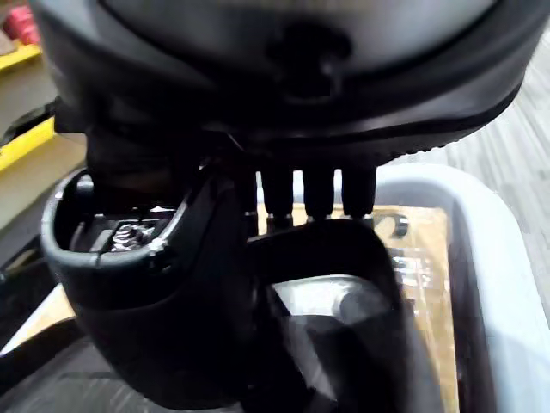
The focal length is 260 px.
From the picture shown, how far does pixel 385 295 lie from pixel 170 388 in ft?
0.31

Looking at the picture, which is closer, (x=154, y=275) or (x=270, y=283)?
(x=154, y=275)

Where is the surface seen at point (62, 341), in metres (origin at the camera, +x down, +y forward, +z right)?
(0.059, 0.117, -0.099)

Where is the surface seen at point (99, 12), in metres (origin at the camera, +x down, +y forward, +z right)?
(-0.034, 0.044, -0.031)

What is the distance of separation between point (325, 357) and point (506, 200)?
77.8 centimetres

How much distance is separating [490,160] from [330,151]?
888 mm

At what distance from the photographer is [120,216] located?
0.06 metres

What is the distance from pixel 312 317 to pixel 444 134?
0.271ft

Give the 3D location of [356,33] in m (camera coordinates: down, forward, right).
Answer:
(-0.030, 0.044, 0.013)

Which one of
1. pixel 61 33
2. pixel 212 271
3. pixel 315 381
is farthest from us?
pixel 315 381

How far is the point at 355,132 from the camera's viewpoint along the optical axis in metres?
0.06

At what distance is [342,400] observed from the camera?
9.9 centimetres

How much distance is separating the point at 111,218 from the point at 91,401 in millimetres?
86

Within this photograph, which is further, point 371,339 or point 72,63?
point 371,339

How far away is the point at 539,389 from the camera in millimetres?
100

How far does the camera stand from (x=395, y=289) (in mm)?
123

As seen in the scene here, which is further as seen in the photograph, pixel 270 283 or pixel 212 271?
pixel 270 283

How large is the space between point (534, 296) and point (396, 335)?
73mm

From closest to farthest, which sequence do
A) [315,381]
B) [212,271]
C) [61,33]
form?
[61,33], [212,271], [315,381]

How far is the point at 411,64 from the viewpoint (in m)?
0.05

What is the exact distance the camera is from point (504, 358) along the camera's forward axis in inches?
4.40

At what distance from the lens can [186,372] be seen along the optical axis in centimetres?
6.3

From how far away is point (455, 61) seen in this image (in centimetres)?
4.8
